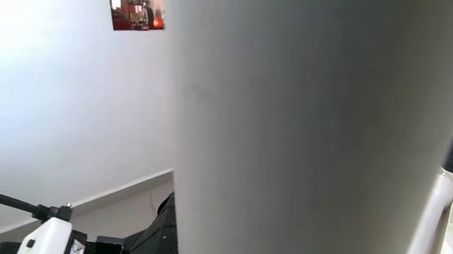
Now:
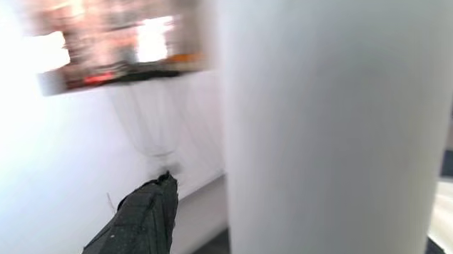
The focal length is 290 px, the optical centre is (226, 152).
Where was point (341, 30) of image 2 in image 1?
out of view
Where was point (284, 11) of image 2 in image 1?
out of view
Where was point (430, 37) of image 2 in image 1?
out of view
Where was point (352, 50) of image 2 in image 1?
out of view
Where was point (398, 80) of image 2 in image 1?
out of view
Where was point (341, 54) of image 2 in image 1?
out of view
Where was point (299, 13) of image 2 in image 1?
out of view
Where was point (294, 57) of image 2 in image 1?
out of view
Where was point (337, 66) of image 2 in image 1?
out of view
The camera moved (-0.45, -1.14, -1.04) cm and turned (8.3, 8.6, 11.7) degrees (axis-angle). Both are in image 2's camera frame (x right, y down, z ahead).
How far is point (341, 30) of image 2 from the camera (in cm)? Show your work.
Same point in image 1: out of view, so can't triangulate
Estimated depth ≈ 4.5 cm
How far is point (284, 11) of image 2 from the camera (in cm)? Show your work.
Same point in image 1: out of view, so can't triangulate
Estimated depth ≈ 4.6 cm
